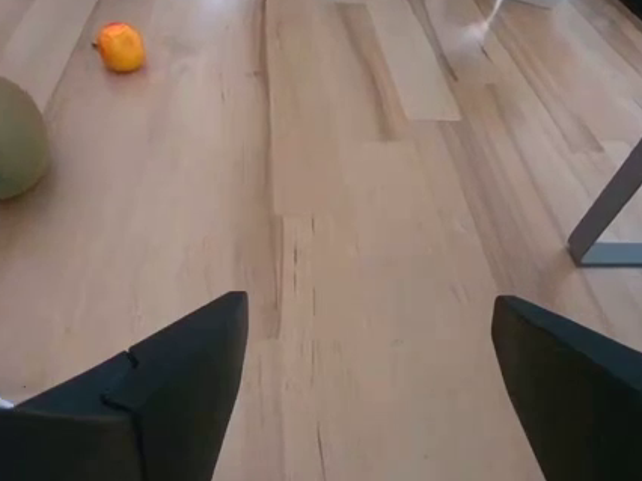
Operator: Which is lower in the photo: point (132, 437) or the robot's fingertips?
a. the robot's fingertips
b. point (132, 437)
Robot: b
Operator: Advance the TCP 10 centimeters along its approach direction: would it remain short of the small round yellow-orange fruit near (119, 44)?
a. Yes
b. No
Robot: a
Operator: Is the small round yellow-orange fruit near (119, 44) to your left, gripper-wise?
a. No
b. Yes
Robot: b
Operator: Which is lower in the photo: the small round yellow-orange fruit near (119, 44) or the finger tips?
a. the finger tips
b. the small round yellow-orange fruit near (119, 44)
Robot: a
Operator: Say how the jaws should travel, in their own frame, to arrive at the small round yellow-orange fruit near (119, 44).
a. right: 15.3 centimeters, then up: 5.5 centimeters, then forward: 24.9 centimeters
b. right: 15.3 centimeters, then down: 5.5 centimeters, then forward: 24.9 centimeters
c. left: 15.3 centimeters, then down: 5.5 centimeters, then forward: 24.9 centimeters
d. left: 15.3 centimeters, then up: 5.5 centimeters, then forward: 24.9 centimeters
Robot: d
